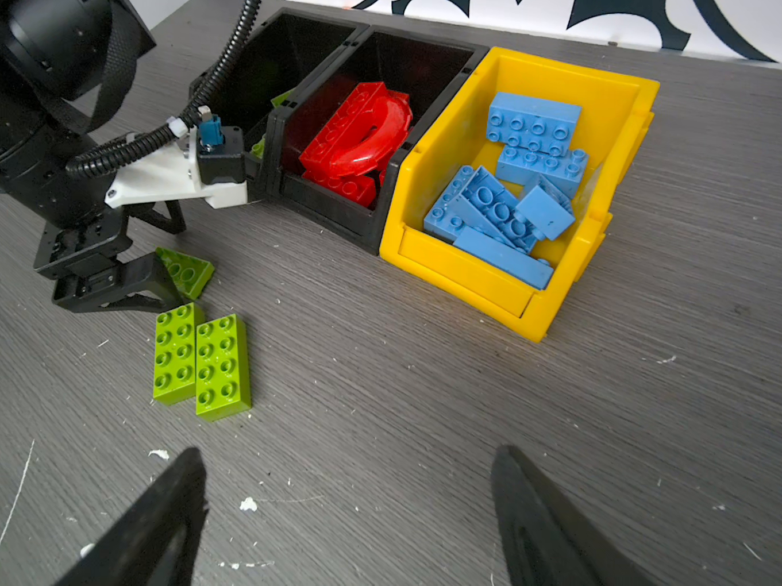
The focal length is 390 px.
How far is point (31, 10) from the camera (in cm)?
18.4
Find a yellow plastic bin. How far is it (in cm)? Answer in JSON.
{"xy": [615, 99], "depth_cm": 27.5}
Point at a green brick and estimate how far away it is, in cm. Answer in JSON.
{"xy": [224, 397], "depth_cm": 26.0}
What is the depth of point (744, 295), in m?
0.253
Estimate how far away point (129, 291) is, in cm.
26.4
